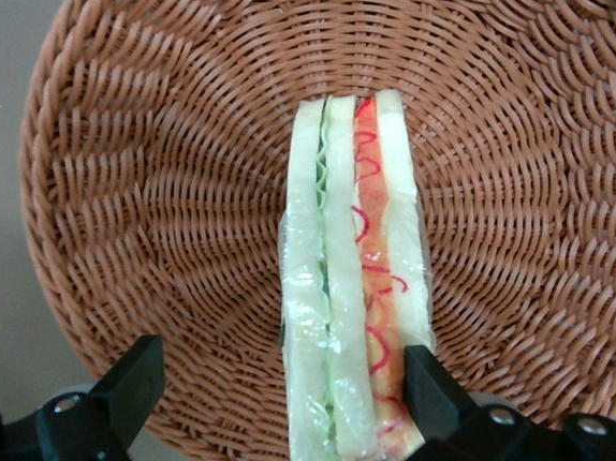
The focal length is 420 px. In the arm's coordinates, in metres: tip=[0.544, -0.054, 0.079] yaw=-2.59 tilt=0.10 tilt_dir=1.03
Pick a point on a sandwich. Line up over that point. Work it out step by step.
Sandwich: at (354, 290)
Going straight down, the gripper lands at: (288, 342)
Error right in the picture ~ 0.026 m
Error up in the picture ~ 0.029 m
Picture right, in the arm's axes = (cos(yaw), sin(yaw)) = (cos(-2.59), sin(-2.59)) = (-0.852, -0.524)
Picture up, in the arm's axes = (-sin(yaw), cos(yaw)) = (0.524, -0.852)
Move = error right * picture right + error up * picture up = 0.026 * (-0.852, -0.524) + 0.029 * (0.524, -0.852) = (-0.007, -0.038) m
Target = tip + move = (0.544, -0.054) + (-0.007, -0.038) = (0.537, -0.092) m
Length of the move = sqrt((-0.007)**2 + (-0.038)**2) = 0.039 m
Lined up already (within 0.02 m)? 0.039 >= 0.02, so no
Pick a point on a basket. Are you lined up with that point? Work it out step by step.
Basket: at (135, 161)
Going straight down, the gripper lands at: (288, 342)
Error right in the picture ~ -0.089 m
Error up in the picture ~ 0.065 m
Picture right, in the arm's axes = (cos(yaw), sin(yaw)) = (cos(-2.59), sin(-2.59)) = (-0.852, -0.524)
Picture up, in the arm's axes = (-sin(yaw), cos(yaw)) = (0.524, -0.852)
Move = error right * picture right + error up * picture up = -0.089 * (-0.852, -0.524) + 0.065 * (0.524, -0.852) = (0.110, -0.009) m
Target = tip + move = (0.544, -0.054) + (0.110, -0.009) = (0.654, -0.063) m
Length of the move = sqrt(0.110**2 + (-0.009)**2) = 0.110 m
Lined up (within 0.02 m)? 0.110 >= 0.02, so no
